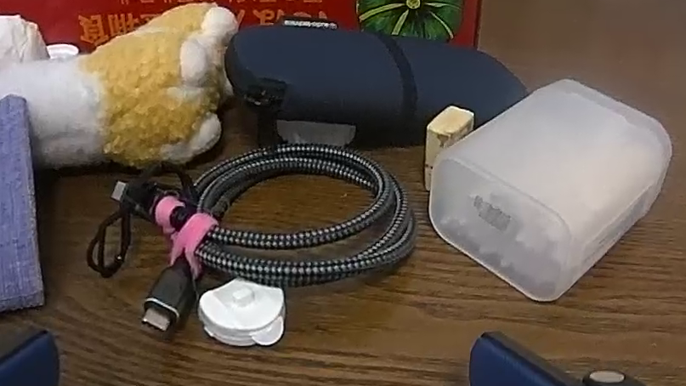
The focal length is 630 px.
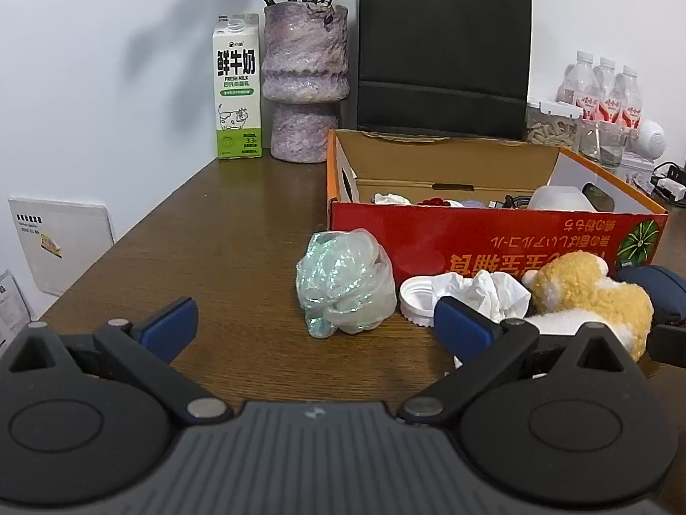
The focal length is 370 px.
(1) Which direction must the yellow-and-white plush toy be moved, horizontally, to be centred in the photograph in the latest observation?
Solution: Left
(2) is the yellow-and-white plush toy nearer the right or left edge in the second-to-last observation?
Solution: Left
